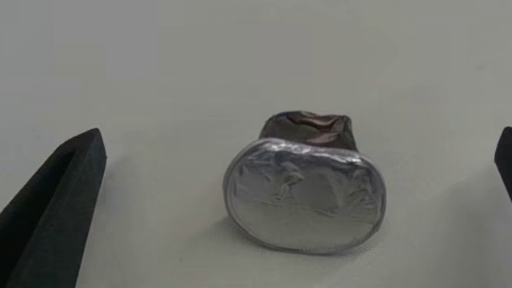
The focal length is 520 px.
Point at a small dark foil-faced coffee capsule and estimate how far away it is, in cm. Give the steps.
Position in the image: (305, 188)
Endpoints: (223, 182), (384, 182)
Size in pixels = 384 - 223 = 161 px
Actual size ~ 3.5 cm
Distance = focal length * actual size / size in pixels = 520 * 3.5 / 161 = 11.3 cm
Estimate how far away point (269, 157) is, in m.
0.111
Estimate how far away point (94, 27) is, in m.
0.156
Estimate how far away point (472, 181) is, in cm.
14.0
